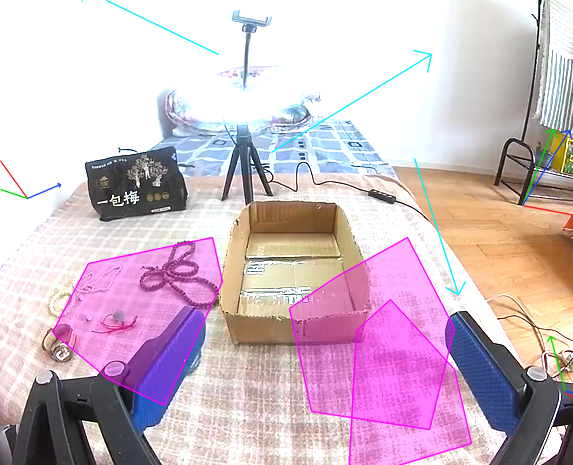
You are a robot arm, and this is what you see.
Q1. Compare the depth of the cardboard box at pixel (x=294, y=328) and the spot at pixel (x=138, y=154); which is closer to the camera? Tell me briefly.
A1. Closer: the cardboard box at pixel (x=294, y=328)

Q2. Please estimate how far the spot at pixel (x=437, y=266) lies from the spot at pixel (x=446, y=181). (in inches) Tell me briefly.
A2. I'd say 60.2 inches.

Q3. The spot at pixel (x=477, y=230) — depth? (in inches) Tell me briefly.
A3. Depth: 45.7 inches.

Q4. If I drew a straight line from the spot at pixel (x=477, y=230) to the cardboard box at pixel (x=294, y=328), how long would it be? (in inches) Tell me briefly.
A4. My estimate is 49.0 inches.

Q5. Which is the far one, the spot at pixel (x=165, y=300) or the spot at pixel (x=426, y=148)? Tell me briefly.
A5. I'd go with the spot at pixel (x=426, y=148).

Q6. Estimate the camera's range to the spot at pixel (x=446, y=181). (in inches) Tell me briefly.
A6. Its depth is about 66.5 inches.

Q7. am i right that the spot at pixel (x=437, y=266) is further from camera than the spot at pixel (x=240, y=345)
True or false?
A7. True.

